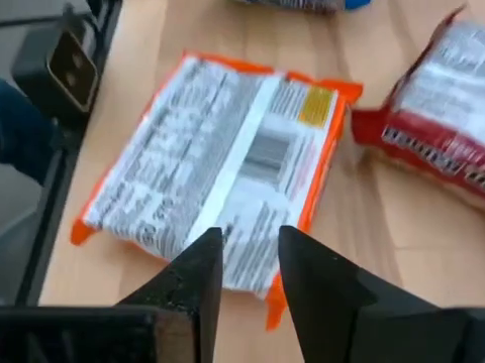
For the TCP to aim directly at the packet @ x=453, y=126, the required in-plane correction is 9 cm right and 3 cm up.
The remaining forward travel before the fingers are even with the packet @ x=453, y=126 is 5 cm.
